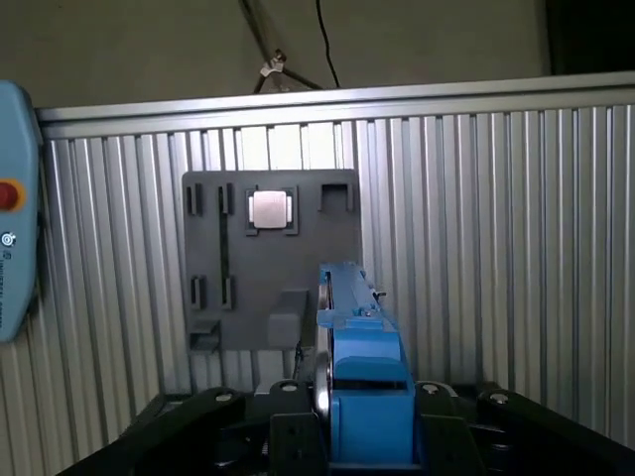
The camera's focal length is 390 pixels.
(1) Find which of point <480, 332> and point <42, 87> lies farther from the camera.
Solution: point <42, 87>
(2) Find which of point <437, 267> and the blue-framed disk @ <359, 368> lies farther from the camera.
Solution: point <437, 267>
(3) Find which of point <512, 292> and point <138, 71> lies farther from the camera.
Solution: point <138, 71>
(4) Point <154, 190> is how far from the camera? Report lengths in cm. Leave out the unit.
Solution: 46.5
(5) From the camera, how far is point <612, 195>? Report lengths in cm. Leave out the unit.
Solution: 46.3
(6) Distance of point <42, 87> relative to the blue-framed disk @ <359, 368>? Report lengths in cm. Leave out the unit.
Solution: 149.6
